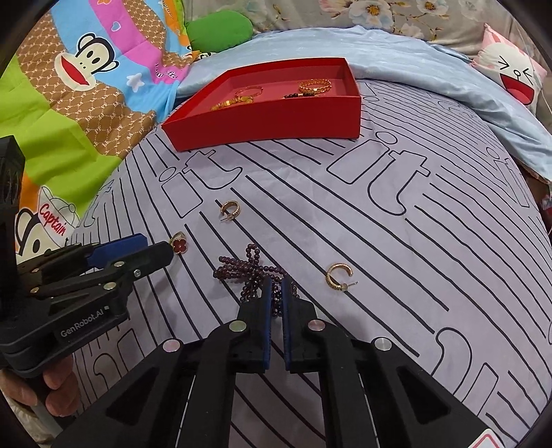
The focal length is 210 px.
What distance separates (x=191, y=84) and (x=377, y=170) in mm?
475

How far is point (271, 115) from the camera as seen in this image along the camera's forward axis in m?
0.198

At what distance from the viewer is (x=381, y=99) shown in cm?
25.4

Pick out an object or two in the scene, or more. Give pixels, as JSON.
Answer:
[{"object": "purple bead bracelet", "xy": [242, 269]}, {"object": "colourful monkey-print quilt", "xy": [86, 86]}]

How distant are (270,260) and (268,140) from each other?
14.8 cm

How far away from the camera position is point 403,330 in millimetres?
104

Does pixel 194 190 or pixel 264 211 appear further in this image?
pixel 194 190

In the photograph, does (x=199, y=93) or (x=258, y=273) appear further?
(x=199, y=93)

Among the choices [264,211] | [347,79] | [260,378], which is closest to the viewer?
[260,378]

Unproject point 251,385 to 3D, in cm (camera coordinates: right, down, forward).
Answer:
(-1.5, 9.2, 10.4)

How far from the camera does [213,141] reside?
0.787 ft

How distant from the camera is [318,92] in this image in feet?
0.947

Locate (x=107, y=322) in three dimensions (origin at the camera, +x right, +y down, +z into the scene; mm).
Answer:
(-79, 43, 70)

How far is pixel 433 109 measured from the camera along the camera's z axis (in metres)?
0.228

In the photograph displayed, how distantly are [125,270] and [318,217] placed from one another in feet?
0.454

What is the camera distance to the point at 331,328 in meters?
0.075

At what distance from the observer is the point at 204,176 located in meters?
0.215

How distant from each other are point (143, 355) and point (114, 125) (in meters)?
0.474
